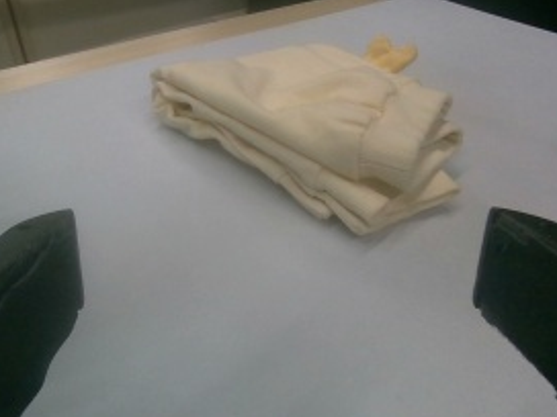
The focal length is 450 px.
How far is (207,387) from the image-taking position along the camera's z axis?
0.184 metres

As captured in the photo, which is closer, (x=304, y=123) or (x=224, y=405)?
(x=224, y=405)

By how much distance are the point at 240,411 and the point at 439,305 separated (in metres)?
0.111

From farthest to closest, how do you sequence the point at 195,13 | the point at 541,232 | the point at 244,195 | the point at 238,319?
the point at 195,13 → the point at 244,195 → the point at 238,319 → the point at 541,232

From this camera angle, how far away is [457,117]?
37.3 centimetres

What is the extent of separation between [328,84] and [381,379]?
0.187m

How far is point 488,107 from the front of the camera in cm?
39.0

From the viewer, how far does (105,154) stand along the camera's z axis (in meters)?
0.299

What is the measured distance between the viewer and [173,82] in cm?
30.8

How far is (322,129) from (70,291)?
0.188 metres

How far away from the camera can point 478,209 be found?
0.287 metres

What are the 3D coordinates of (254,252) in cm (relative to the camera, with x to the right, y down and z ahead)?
(-1.3, 2.4, 24.3)

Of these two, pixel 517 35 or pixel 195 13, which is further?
pixel 195 13

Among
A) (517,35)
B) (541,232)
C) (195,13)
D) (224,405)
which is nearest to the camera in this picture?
(541,232)

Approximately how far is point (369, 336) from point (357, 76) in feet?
0.552

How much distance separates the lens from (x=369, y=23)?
52.8cm

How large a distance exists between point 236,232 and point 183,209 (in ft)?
0.122

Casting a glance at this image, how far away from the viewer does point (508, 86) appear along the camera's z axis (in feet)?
1.383

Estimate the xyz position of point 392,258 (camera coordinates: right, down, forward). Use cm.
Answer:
(6.1, 2.7, 24.9)

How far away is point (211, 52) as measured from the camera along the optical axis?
439 millimetres

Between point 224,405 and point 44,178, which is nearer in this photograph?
point 224,405

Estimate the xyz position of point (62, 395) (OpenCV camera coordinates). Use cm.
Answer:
(-8.8, 7.6, 17.3)

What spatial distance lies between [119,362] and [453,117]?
0.312 meters
